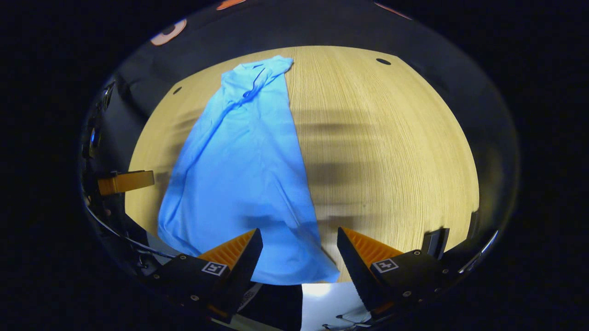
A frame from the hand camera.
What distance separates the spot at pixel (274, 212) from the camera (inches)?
The camera is 7.2 in from the spot at pixel (274, 212).
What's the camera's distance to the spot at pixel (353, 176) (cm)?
About 19.0 cm from the camera.
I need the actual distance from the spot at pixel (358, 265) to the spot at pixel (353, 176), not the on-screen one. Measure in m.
That's roughly 0.135 m.
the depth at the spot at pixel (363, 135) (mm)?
Estimated at 209 mm.
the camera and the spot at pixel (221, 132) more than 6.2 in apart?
Yes.
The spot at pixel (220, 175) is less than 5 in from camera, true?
No.
